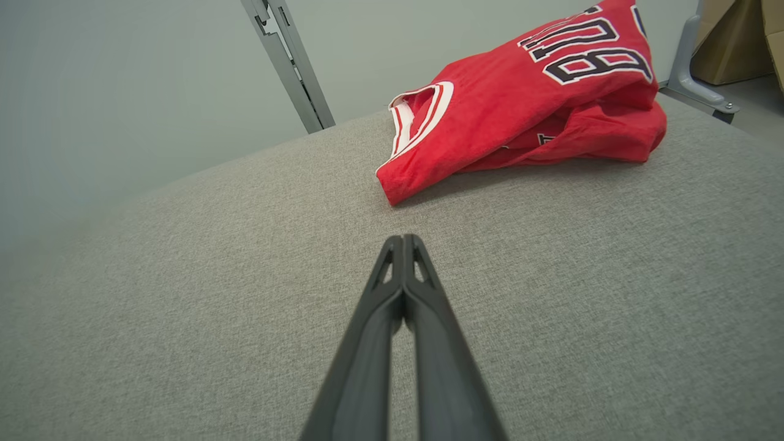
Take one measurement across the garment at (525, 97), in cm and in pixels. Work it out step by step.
Actual size: about 20.3 cm
Opposite edges: (394, 120), (654, 75)
Size in the image = sqrt((654 - 394)^2 + (120 - 75)^2) = 264 px
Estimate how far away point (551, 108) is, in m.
0.203
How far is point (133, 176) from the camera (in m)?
0.679
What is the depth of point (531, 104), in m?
0.208
